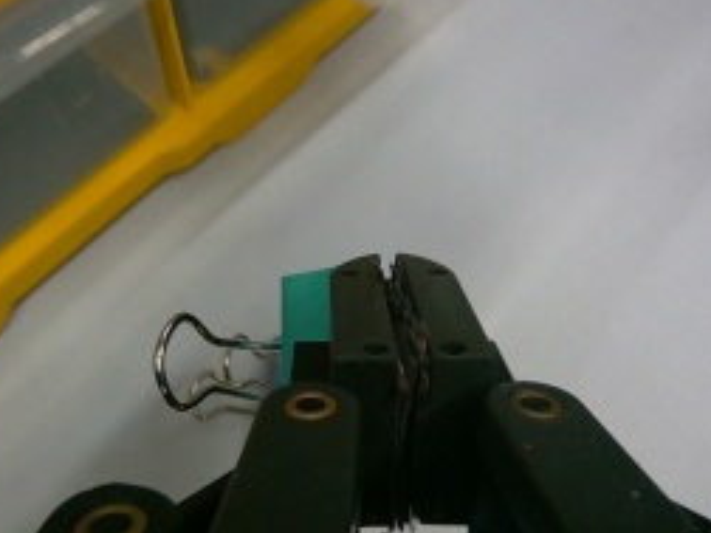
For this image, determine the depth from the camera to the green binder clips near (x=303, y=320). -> Approximately 11 centimetres
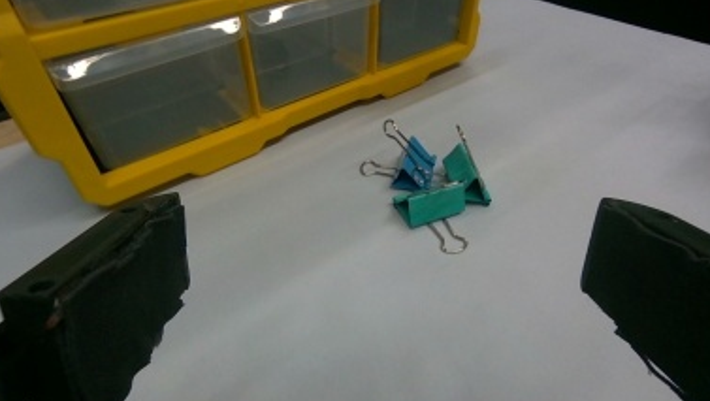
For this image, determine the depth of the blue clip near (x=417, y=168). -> Approximately 30 centimetres
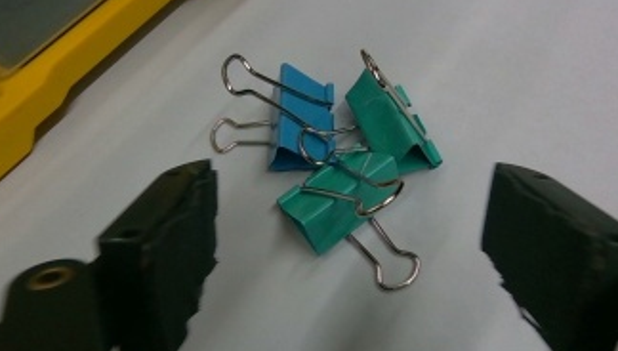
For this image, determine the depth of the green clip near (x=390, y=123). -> Approximately 16 centimetres
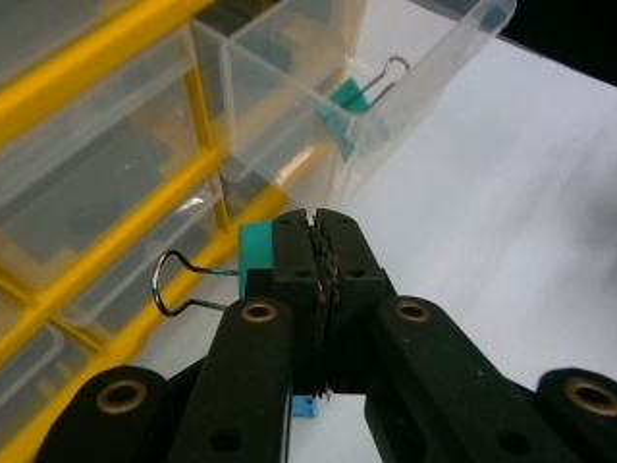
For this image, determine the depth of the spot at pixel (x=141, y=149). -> Approximately 19 centimetres
